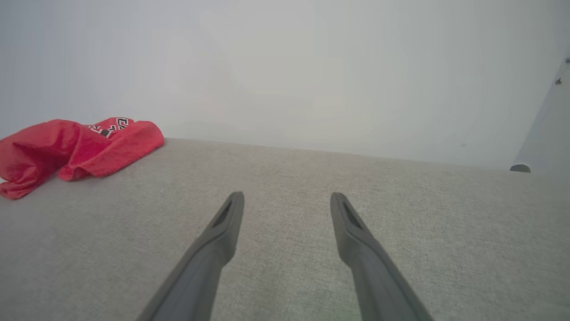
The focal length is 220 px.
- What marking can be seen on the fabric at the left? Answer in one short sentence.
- It has a black and white geometric pattern near its top edge.
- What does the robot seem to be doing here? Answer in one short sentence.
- It seems to be handling or approaching a piece of cloth, though nothing is held yet.
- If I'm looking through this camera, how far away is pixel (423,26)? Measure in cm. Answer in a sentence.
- From the viewpoint of this photo, pixel (423,26) is 36.8 centimeters away.
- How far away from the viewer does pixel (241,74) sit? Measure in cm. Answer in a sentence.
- From the lens, pixel (241,74) is about 52.3 centimeters away.
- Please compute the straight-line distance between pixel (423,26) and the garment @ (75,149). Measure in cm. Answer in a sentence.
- The 3D distance between pixel (423,26) and the garment @ (75,149) comes to 60.3 centimeters.
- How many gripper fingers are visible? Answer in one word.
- Two
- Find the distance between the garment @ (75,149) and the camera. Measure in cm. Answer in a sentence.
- The range from the camera to the garment @ (75,149) is 33.0 centimeters.
